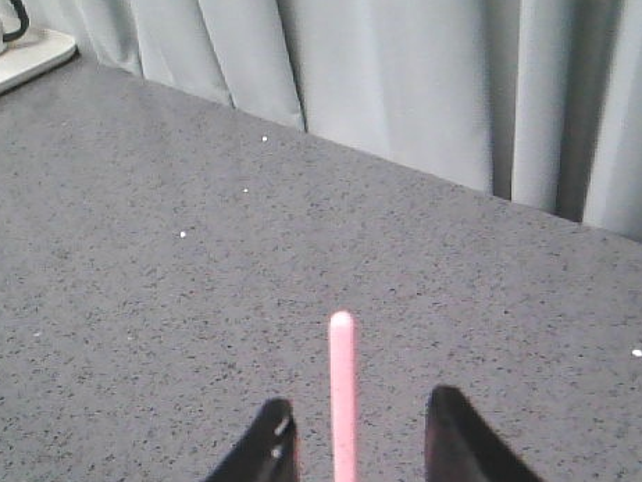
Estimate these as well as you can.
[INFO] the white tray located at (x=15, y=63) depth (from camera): 81.2 cm
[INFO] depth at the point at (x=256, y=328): 46.8 cm
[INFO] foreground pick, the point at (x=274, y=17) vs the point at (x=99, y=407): The point at (x=99, y=407)
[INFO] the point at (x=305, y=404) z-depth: 41.5 cm
